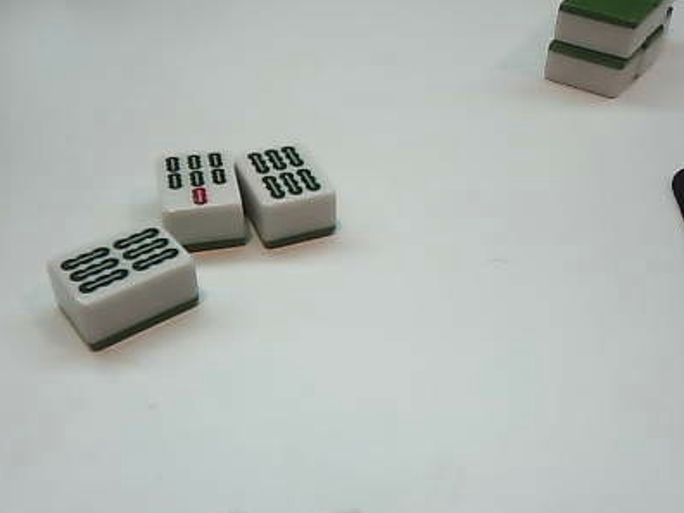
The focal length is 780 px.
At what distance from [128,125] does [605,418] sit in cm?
28.1

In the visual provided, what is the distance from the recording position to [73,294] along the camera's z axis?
0.912 ft

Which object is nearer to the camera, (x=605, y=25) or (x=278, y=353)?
(x=278, y=353)

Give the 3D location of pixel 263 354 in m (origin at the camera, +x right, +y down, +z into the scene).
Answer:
(-0.028, 0.036, 0.283)

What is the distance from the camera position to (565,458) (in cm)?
24.8

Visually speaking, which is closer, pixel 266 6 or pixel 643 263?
pixel 643 263

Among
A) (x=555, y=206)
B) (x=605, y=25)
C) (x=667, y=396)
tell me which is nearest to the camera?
(x=667, y=396)

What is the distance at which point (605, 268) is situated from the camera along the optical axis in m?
0.323

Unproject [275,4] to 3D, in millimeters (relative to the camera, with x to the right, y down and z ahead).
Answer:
(-47, -178, 552)

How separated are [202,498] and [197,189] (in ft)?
0.453

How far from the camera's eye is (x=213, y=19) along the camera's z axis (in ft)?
1.731

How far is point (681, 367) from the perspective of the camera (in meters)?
0.279

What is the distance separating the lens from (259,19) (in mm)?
528

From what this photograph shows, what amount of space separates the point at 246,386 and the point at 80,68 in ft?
0.914

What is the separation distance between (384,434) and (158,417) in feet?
0.245

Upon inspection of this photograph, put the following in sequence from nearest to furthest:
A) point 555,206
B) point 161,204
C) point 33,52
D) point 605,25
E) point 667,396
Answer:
point 667,396
point 161,204
point 555,206
point 605,25
point 33,52

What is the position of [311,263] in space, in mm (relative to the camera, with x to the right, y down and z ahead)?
(-13, 3, 325)

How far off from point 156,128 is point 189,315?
0.486 feet

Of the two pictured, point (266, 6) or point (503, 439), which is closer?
point (503, 439)

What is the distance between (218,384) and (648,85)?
325 millimetres

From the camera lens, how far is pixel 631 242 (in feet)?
1.107

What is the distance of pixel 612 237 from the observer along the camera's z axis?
0.340 metres

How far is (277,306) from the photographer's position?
304mm
